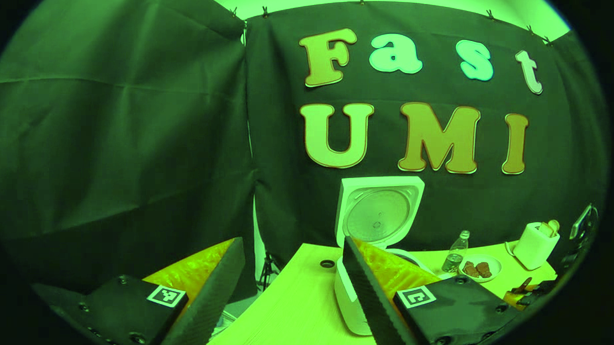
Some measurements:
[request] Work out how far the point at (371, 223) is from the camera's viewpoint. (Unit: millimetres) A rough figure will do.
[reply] 549
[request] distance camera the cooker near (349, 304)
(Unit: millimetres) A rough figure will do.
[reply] 392
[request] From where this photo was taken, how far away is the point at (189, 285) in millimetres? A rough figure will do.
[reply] 81
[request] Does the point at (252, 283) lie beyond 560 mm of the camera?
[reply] Yes.
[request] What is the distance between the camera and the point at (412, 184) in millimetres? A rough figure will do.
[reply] 501
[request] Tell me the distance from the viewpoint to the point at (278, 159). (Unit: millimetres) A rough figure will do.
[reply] 1018
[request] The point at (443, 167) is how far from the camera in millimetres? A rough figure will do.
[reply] 752
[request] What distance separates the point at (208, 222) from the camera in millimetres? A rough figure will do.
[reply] 784
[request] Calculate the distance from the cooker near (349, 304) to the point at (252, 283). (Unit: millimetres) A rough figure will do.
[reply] 975
